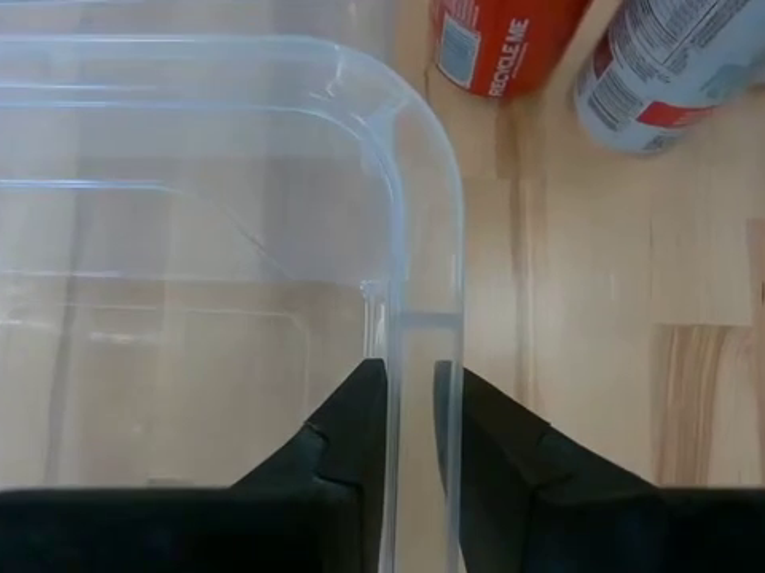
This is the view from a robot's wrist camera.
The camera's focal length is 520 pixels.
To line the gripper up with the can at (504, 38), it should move 1.7 inches right and 3.1 inches up.
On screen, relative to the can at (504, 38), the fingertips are lower.
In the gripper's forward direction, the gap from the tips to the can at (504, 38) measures 4.7 inches.
